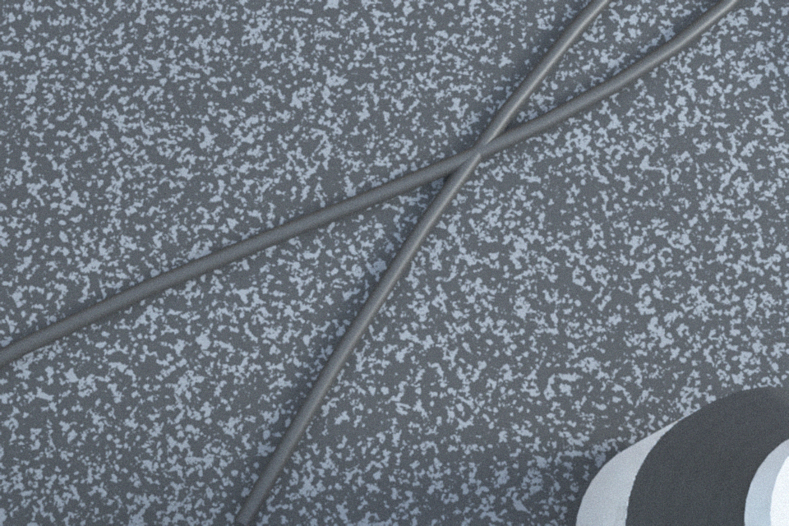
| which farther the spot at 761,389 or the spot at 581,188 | the spot at 581,188 |
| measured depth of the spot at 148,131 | 32.4 centimeters |
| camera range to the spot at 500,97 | 32.6 centimeters |
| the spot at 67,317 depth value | 30.7 centimeters |
